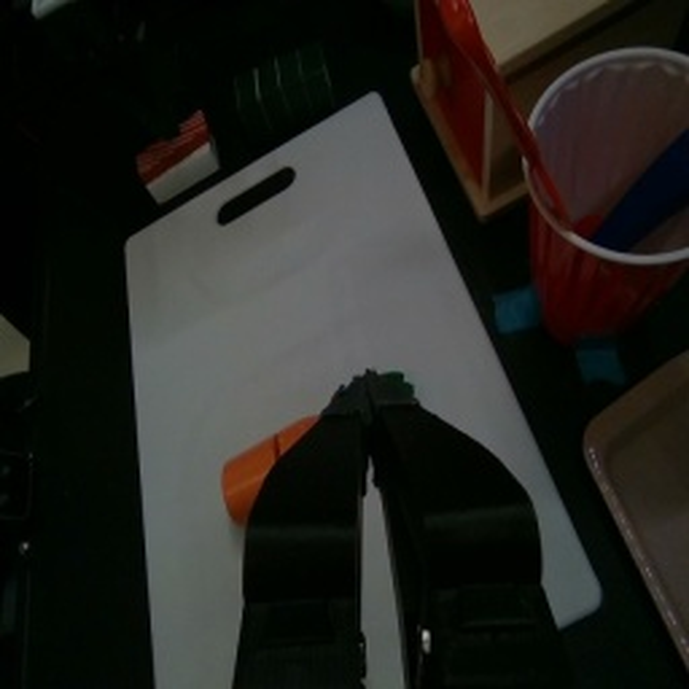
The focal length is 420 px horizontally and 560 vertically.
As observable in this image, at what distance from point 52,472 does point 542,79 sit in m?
0.437

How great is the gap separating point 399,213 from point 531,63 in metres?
0.129

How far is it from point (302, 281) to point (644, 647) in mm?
286

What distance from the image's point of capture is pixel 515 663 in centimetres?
6.5

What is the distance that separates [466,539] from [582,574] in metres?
0.215

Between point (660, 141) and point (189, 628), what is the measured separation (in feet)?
1.208

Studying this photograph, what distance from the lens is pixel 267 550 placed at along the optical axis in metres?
0.072

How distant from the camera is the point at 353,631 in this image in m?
0.070

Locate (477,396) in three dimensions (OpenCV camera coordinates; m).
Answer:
(0.090, 0.022, 0.288)

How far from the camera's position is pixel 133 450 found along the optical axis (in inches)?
13.61

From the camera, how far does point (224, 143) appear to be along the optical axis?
440mm

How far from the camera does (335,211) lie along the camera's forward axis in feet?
1.222

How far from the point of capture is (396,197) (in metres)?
0.360

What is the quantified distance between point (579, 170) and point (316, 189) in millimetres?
214

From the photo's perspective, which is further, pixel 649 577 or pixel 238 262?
pixel 238 262

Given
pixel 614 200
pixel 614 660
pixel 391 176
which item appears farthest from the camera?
pixel 391 176

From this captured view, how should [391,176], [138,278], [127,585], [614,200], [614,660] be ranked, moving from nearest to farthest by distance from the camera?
1. [614,660]
2. [614,200]
3. [127,585]
4. [391,176]
5. [138,278]

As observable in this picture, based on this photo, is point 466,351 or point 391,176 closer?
point 466,351

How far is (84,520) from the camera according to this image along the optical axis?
13.24 inches

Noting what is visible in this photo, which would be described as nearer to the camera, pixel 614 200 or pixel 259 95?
pixel 614 200

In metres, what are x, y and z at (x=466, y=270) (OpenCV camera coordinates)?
(0.093, -0.048, 0.322)

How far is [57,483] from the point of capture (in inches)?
13.99

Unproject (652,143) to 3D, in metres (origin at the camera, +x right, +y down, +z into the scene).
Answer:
(0.176, -0.090, 0.240)
